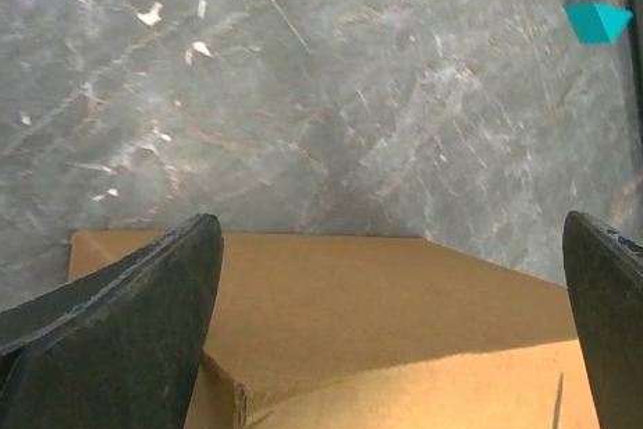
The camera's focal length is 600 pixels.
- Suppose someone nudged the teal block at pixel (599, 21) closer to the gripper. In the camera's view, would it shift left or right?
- Left.
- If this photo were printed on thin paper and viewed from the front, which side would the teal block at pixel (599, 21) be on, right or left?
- Right.
